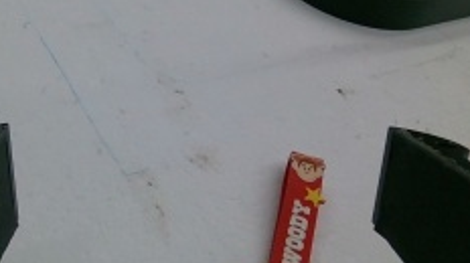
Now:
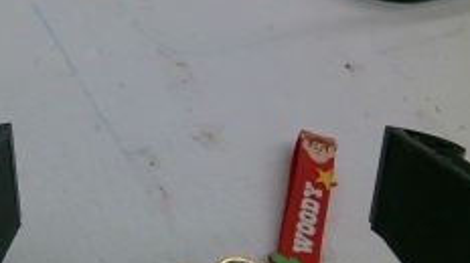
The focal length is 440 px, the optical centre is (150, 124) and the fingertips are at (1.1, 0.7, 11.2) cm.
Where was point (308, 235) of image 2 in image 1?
[297, 250]
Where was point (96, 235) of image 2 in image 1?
[95, 250]
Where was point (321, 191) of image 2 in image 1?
[309, 208]
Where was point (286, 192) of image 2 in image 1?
[277, 210]
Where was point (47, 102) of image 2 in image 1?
[52, 128]
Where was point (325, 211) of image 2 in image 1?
[313, 227]
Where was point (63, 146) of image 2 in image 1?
[67, 168]
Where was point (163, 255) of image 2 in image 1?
out of view
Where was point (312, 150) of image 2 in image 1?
[302, 170]
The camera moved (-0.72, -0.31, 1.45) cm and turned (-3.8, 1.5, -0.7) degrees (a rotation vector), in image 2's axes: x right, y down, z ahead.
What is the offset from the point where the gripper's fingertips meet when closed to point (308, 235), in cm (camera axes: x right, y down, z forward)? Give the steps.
In image 1: (297, 250)
Lens distortion: small
Without the rotation = (297, 250) rotated by (3.8, -1.5, 0.7) degrees = (281, 220)
Parallax in x = 281 - 308 = -27 px
Pixels from centre = 281 - 150 = 131 px
Depth = (focal length * move right - pixels from centre * move ahead) / parallax = (440 * (-0.72) - 131 * 1.45) / (-27) = (-316.8 - 189.95) / (-27) = -506.75 / (-27) = 18.8 cm
Right of the camera = (x - centre x) * depth / focal length = (308 - 150) * 18.8 / 440 = 6.8 cm
Down from the camera = (y - centre y) * depth / focal length = (235 - 124) * 18.8 / 440 = 4.7 cm
From the fingertips = (right, down, depth) - fingertips = (6.8, 4.7, 18.8) - (1.1, 0.7, 11.2) = (5.7, 4.0, 7.6) cm
Between the fingers? no
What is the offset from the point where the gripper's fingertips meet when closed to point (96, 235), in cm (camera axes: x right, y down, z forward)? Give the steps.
In image 1: (95, 250)
Lens distortion: small
Without the rotation = (95, 250) rotated by (3.8, -1.5, 0.7) degrees = (83, 219)
Parallax in y = 219 - 235 = -16 px
Pixels from centre = 219 - 124 = 95 px
Depth = (focal length * move down - pixels from centre * move ahead) / parallax = (440 * (-0.31) - 95 * 1.45) / (-16) = (-136.4 - 137.75) / (-16) = -274.15 / (-16) = 17.1 cm
Right of the camera = (x - centre x) * depth / focal length = (96 - 150) * 17.1 / 440 = -2.1 cm
Down from the camera = (y - centre y) * depth / focal length = (235 - 124) * 17.1 / 440 = 4.3 cm
From the fingertips = (right, down, depth) - fingertips = (-2.1, 4.3, 17.1) - (1.1, 0.7, 11.2) = (-3.2, 3.6, 5.9) cm
Between the fingers? no
